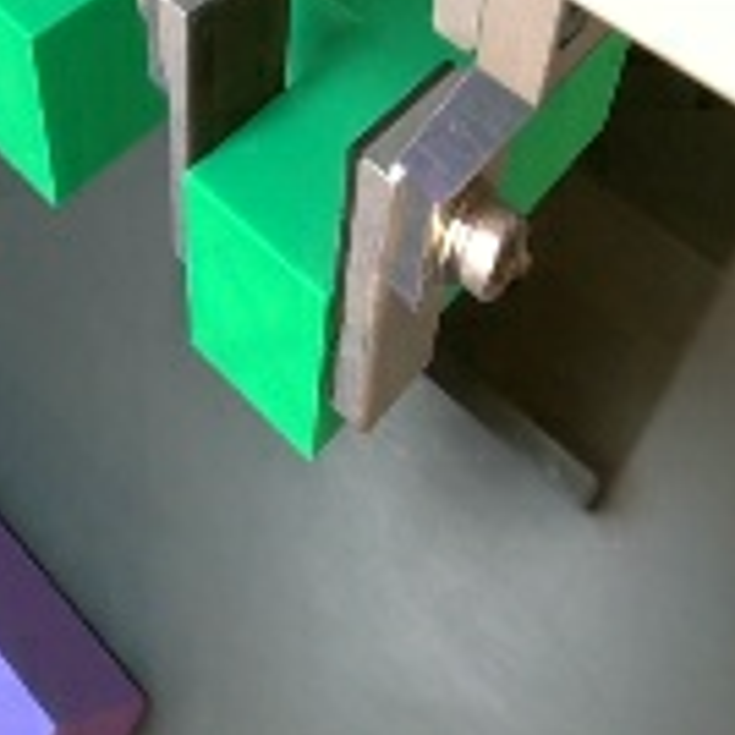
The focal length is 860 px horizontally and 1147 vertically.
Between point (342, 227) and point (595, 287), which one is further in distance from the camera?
point (595, 287)

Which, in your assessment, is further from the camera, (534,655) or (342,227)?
(534,655)

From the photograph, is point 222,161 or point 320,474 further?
point 320,474

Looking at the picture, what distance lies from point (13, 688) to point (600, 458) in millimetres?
172

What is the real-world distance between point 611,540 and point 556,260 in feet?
0.196

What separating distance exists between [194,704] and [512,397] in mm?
126

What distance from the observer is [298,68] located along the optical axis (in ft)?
0.548

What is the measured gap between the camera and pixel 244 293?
5.76 inches

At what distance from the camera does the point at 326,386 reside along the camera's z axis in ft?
0.471

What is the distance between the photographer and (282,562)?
10.70 inches

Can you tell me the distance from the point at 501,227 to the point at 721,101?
0.412 feet

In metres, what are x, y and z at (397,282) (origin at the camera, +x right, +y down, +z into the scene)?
(0.004, -0.009, 0.124)

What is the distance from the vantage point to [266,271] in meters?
0.141

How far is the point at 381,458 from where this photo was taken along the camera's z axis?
26.6cm

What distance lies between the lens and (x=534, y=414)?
0.249m

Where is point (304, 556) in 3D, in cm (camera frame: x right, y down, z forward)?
(-2.0, 4.5, 27.0)

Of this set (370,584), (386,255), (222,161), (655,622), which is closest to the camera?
(386,255)

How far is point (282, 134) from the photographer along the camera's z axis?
154 millimetres

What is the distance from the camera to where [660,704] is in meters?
0.237

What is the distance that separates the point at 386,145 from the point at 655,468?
152 mm

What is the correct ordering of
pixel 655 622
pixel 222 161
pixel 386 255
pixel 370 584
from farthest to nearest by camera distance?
1. pixel 370 584
2. pixel 655 622
3. pixel 222 161
4. pixel 386 255

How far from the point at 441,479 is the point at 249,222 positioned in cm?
13.3

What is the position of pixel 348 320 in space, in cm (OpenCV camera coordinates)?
(-0.3, -0.5, 13.1)
